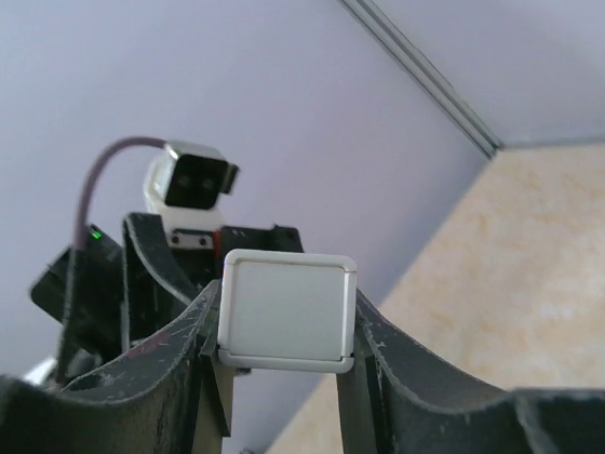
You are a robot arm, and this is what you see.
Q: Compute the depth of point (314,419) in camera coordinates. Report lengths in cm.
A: 74.2 cm.
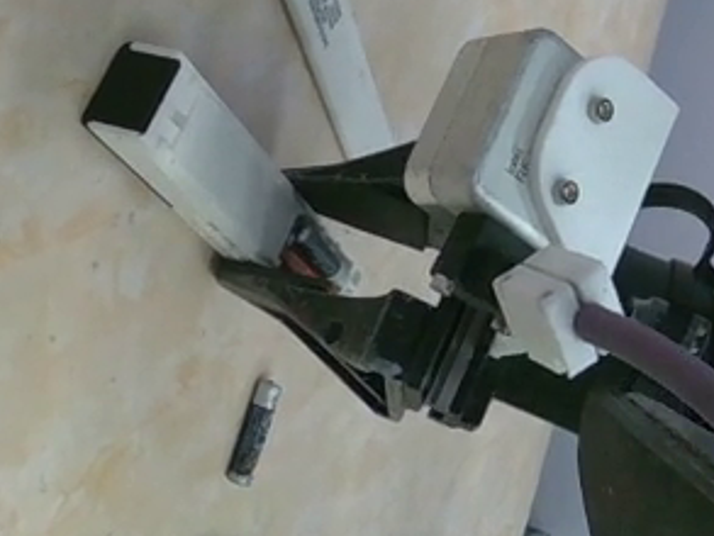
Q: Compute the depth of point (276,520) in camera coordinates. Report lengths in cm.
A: 47.0 cm.
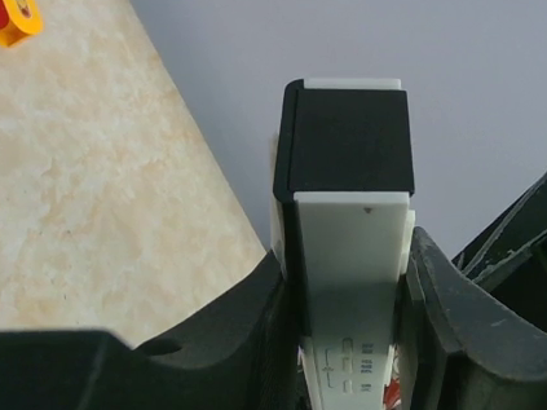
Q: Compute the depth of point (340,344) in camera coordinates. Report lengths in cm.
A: 12.9 cm.
